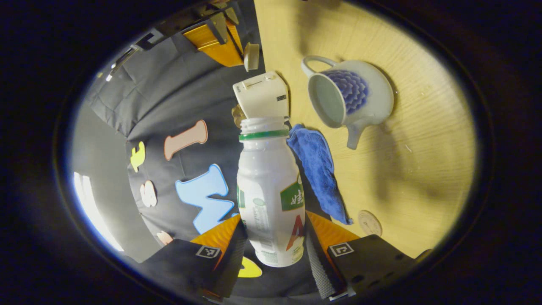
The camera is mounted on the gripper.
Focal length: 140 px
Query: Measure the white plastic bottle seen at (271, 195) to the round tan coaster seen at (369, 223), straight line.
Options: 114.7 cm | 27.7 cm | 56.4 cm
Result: 27.7 cm
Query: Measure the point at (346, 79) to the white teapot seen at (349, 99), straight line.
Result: 1.9 cm
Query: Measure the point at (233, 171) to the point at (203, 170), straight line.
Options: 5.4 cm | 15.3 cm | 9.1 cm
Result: 15.3 cm
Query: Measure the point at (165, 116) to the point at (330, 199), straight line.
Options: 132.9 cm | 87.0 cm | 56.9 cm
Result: 87.0 cm
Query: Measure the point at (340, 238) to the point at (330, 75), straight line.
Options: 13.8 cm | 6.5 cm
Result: 13.8 cm
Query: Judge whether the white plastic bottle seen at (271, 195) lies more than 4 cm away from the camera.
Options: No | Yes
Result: Yes
